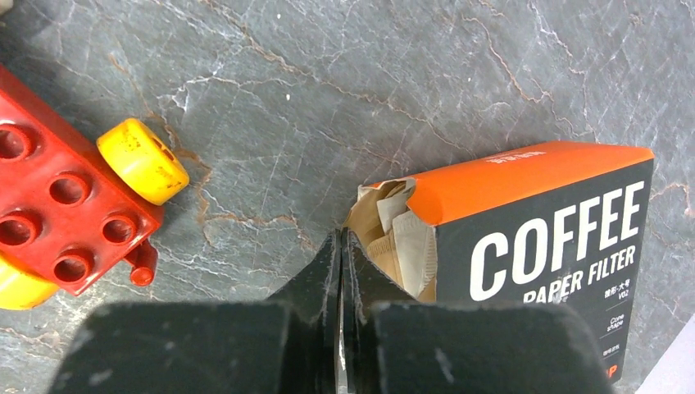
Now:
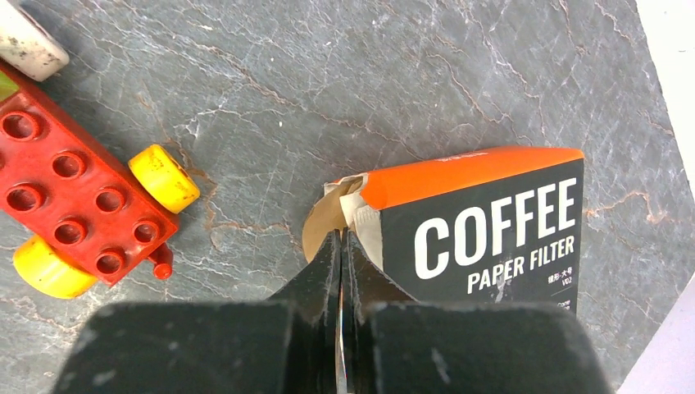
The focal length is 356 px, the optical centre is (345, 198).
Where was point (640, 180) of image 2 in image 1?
[682, 171]
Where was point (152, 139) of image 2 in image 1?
[129, 113]
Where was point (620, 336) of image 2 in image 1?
[645, 336]
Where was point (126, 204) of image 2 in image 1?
[92, 195]
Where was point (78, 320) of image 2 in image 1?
[45, 329]
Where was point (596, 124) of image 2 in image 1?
[642, 106]
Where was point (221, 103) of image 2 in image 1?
[216, 69]
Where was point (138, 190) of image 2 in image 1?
[108, 175]
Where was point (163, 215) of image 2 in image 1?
[141, 208]
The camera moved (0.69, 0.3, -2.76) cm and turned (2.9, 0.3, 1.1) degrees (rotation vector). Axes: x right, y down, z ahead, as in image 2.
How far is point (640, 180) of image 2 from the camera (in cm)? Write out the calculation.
Same point in image 1: (682, 171)
Lens distortion: small
Without the rotation = (682, 171) rotated by (-2.9, -0.3, -1.1) degrees = (677, 183)
Parallax in x = 677 - 640 = 37 px
Pixels from centre = 677 - 345 = 332 px
Depth = (focal length * move right - pixels from centre * move ahead) / parallax = (356 * 0.69 - 332 * (-2.76)) / 37 = (245.64 - (-916.32)) / 37 = 1161.96 / 37 = 31.4 cm
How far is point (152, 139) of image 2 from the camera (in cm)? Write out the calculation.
Same point in image 1: (129, 113)
Lens distortion: small
Without the rotation = (129, 113) rotated by (-2.9, -0.3, -1.1) degrees = (127, 136)
Parallax in x = 127 - 152 = -25 px
Pixels from centre = 127 - 345 = -218 px
Depth = (focal length * move right - pixels from centre * move ahead) / parallax = (356 * 0.69 - (-218) * (-2.76)) / (-25) = (245.64 - 601.68) / (-25) = -356.04 / (-25) = 14.2 cm
